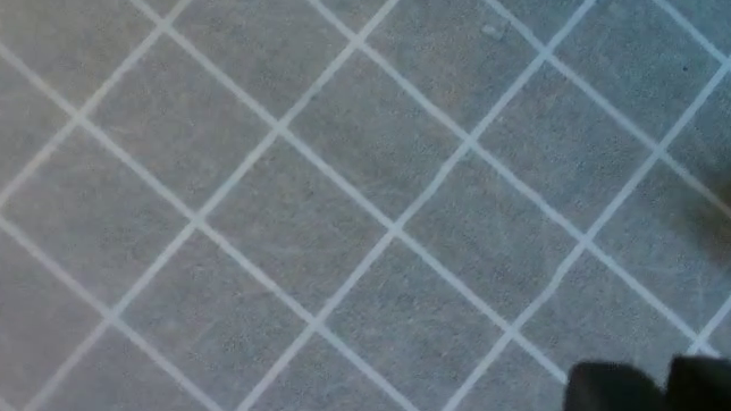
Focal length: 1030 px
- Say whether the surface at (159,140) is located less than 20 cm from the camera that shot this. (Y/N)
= N
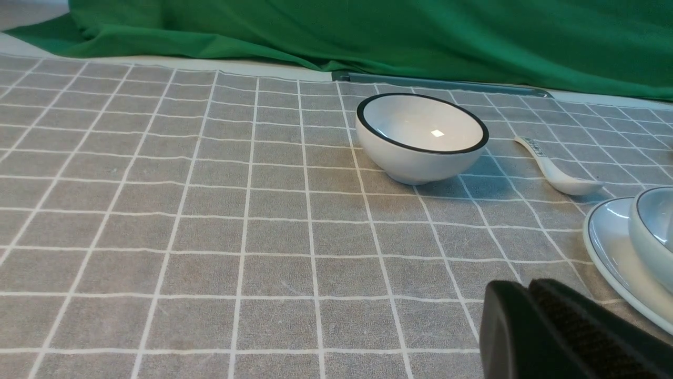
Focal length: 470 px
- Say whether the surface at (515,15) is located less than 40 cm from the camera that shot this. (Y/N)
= N
